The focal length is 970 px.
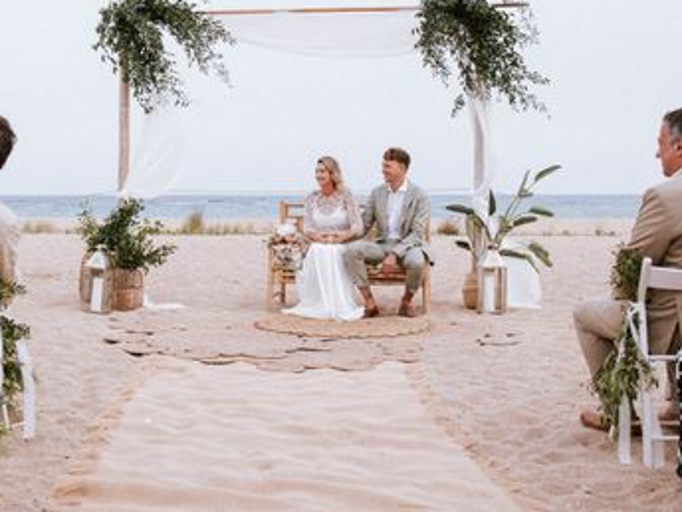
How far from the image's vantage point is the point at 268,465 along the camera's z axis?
394 cm

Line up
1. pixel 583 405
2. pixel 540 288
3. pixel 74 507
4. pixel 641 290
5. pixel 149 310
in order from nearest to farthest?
pixel 74 507
pixel 641 290
pixel 583 405
pixel 149 310
pixel 540 288

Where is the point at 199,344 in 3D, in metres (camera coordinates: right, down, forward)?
(-0.99, 0.61, 6.77)

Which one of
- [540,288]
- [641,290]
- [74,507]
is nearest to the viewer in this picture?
[74,507]

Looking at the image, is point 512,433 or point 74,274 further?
point 74,274

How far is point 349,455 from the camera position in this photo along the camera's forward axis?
4.13 metres

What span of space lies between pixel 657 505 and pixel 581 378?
2.30 m

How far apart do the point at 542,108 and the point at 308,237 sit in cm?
241

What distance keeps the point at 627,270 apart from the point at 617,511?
1.09m

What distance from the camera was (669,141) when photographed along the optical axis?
4387 millimetres

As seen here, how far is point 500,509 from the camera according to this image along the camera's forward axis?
350cm

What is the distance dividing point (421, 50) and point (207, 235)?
9.54 m

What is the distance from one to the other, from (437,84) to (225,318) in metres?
2.99

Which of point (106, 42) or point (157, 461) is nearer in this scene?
point (157, 461)

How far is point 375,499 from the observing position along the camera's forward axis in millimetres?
3550

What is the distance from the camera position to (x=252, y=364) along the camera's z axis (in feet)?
20.2

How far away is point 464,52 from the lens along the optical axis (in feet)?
28.7

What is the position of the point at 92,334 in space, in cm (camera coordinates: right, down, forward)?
(-183, 58, 706)

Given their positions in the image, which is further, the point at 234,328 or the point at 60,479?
the point at 234,328

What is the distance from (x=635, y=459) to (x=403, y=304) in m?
4.28

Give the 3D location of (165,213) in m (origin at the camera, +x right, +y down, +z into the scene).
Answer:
(-7.12, -1.72, 39.02)

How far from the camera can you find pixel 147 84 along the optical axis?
848cm

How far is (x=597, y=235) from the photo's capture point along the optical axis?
2031 centimetres
